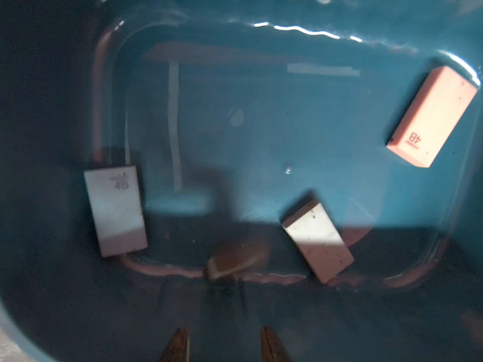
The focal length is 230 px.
- In a coordinate system for this image where y increases upward, would the white eraser at pixel (112, 184) get a higher y value than the pink eraser at pixel (445, 96)?
- no
- If someone said the pink eraser at pixel (445, 96) is to the right of the white eraser at pixel (112, 184) in this photo, would they be wrong?
- no
- Say the pink eraser at pixel (445, 96) is blown rightward. Does it drift toward the edge or the middle of the image?
- the edge
